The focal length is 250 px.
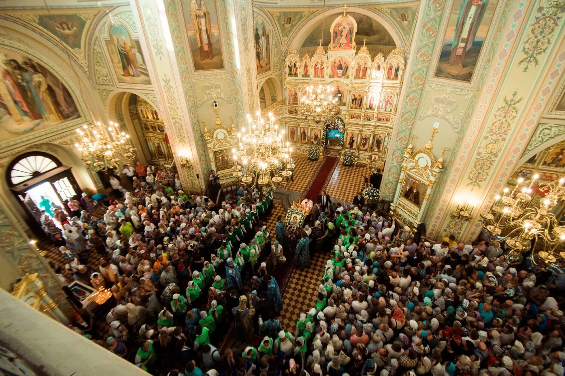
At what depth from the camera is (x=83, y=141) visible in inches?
328

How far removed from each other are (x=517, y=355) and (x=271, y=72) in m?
13.9

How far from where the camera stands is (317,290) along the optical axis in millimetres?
7668

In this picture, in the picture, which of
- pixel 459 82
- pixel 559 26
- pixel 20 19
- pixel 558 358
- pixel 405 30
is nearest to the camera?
pixel 558 358

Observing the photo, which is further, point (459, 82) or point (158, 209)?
point (158, 209)

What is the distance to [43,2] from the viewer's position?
323 inches

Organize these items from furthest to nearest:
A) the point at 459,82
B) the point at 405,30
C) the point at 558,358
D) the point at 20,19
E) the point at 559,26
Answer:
the point at 405,30, the point at 20,19, the point at 459,82, the point at 559,26, the point at 558,358

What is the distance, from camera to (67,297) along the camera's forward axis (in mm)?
5559

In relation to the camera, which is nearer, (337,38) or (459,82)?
(459,82)

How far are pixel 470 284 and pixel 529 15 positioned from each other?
609 centimetres

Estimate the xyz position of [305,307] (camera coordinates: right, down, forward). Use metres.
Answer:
(0.65, 3.37, 7.15)

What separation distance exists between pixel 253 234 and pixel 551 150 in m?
9.68

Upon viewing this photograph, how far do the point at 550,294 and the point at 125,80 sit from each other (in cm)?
1567

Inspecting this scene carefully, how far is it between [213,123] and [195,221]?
4568mm

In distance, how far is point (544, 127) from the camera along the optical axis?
19.5 ft

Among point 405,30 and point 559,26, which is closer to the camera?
point 559,26

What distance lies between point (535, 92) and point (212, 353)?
351 inches

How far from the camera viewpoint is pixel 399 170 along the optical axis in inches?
366

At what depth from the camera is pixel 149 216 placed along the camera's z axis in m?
9.41

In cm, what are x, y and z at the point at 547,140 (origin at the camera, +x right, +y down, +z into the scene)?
(622, -112, 597)

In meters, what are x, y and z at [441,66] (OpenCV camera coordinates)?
(4.54, -3.47, 7.27)

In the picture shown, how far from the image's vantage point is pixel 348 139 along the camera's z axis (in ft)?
50.1

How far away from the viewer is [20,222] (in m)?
9.52
